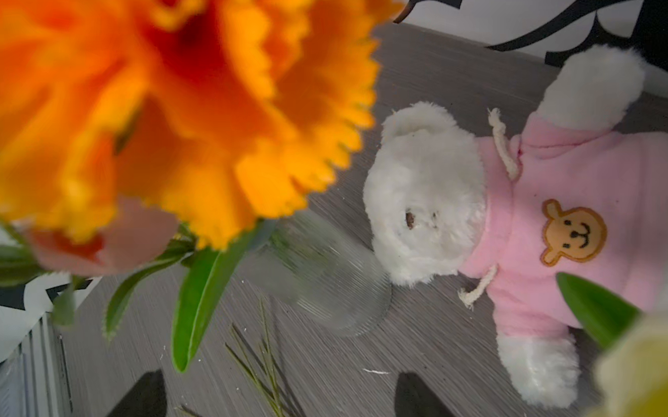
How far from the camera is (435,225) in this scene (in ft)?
0.815

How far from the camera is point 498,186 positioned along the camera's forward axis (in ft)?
0.821

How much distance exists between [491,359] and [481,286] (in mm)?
64

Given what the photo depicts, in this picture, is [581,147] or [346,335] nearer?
[581,147]

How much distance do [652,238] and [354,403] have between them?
0.797 ft

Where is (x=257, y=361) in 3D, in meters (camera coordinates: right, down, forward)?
(-0.086, 0.156, 0.373)

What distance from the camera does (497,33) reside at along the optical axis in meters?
0.400

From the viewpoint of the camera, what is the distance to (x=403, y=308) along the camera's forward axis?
0.334 meters

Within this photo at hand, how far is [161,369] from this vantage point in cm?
42.1

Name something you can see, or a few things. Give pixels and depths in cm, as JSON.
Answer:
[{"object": "teddy", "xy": [561, 225], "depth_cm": 23.1}]

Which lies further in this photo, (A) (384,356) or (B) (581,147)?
(A) (384,356)

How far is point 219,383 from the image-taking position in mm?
381

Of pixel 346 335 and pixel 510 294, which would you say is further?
pixel 346 335

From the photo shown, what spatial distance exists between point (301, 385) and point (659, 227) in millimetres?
294

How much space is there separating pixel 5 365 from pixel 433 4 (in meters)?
0.900

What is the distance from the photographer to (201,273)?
5.29 inches

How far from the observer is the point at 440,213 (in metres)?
0.249

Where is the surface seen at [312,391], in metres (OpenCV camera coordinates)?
(-0.023, 0.165, 0.337)
